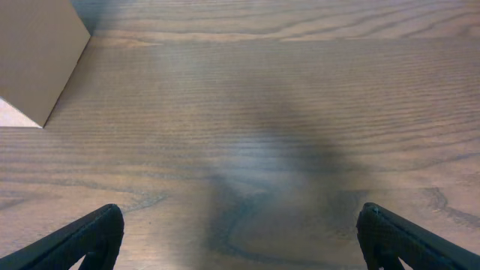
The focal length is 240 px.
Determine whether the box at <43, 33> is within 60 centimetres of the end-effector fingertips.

Yep.

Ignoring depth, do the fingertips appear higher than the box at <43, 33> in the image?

Nope.

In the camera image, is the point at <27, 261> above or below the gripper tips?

Below.

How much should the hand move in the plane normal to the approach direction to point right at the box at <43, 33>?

Left by 17.8 centimetres / up by 6.3 centimetres.

